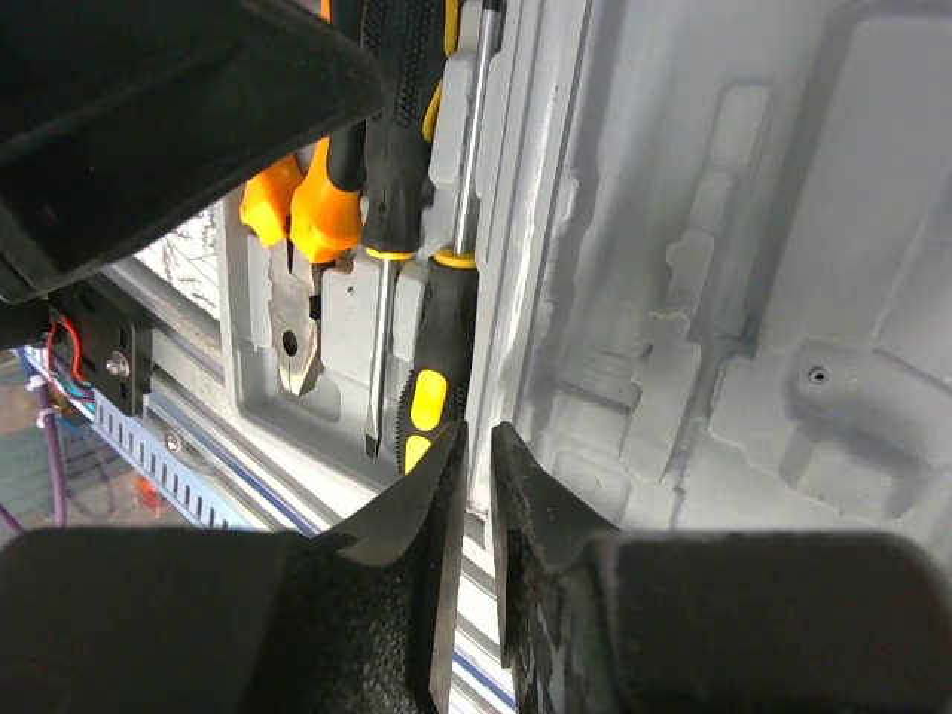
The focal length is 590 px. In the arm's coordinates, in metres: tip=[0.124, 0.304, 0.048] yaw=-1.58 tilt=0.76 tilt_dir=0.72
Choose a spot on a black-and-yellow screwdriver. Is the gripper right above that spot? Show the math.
Black-and-yellow screwdriver: pixel (435, 393)
Spot straight below the gripper: (528, 401)
Error right in the image: about -0.025 m
Error up in the image: about 0.002 m
Image right, in the arm's axes = (cos(yaw), sin(yaw)) = (cos(-1.58), sin(-1.58)) = (-0.009, -1.000)
Image up, in the arm's axes = (-sin(yaw), cos(yaw)) = (1.000, -0.009)
Move = error right * image right + error up * image up = -0.025 * (-0.009, -1.000) + 0.002 * (1.000, -0.009) = (0.002, 0.025) m
New position = tip + move = (0.124, 0.304) + (0.002, 0.025) = (0.126, 0.329) m
Length of the move = sqrt(0.002^2 + 0.025^2) = 0.025 m
Lined up (within 0.02 m)? 0.025 >= 0.02, so no
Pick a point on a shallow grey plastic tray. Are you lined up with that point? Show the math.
Shallow grey plastic tray: pixel (716, 256)
Spot straight below the gripper: (528, 401)
Error right in the image: about 0.045 m
Error up in the image: about 0.044 m
Image right, in the arm's axes = (cos(yaw), sin(yaw)) = (cos(-1.58), sin(-1.58)) = (-0.009, -1.000)
Image up, in the arm's axes = (-sin(yaw), cos(yaw)) = (1.000, -0.009)
Move = error right * image right + error up * image up = 0.045 * (-0.009, -1.000) + 0.044 * (1.000, -0.009) = (0.044, -0.045) m
New position = tip + move = (0.124, 0.304) + (0.044, -0.045) = (0.168, 0.259) m
Length of the move = sqrt(0.044^2 + (-0.045)^2) = 0.063 m
Lined up (within 0.02 m)? 0.063 >= 0.02, so no
